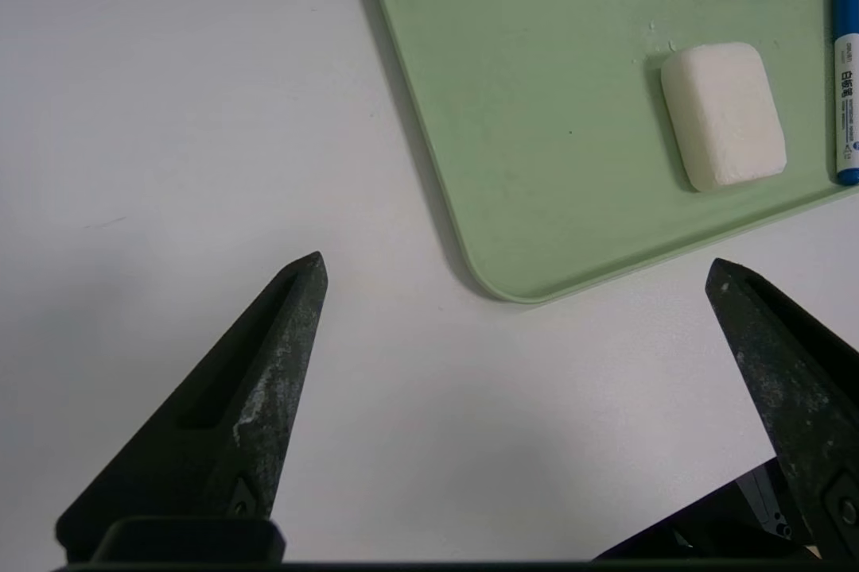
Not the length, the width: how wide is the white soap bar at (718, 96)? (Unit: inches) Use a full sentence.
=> From the image, the width of the white soap bar at (718, 96) is estimated at 2.5 in.
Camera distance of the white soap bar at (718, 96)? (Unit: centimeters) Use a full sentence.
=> The distance from the camera to the white soap bar at (718, 96) is 29.6 cm.
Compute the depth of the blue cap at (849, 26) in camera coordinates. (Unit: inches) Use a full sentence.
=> Measured from the camera, the blue cap at (849, 26) is 14.1 in away.
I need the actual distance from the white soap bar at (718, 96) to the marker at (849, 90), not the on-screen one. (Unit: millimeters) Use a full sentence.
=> The white soap bar at (718, 96) and the marker at (849, 90) sit about 132 mm from each other.
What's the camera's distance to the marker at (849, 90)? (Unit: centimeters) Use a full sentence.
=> Relative to the camera, the marker at (849, 90) sits at a depth of 35.1 cm.
